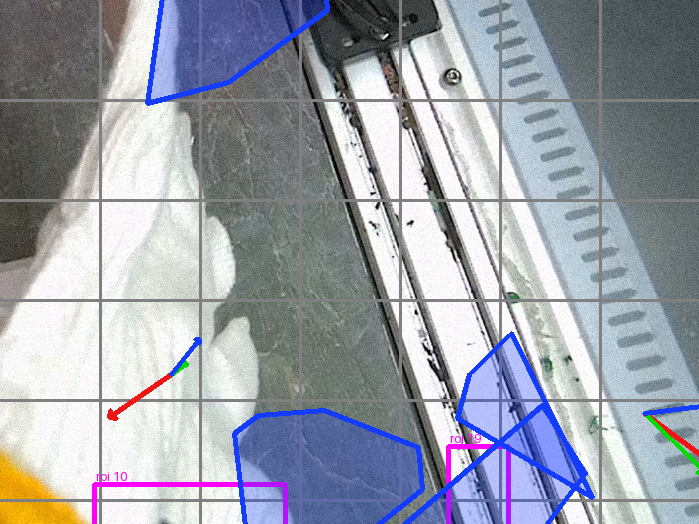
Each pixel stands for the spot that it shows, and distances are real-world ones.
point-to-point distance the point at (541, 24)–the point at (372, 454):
25.4 cm.
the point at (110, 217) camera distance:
9.7 cm.
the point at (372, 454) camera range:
44.0 cm.
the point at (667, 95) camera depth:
47.1 cm.
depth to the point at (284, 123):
45.9 cm.
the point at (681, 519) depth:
44.5 cm.
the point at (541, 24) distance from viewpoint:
47.2 cm.
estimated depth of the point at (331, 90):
46.1 cm.
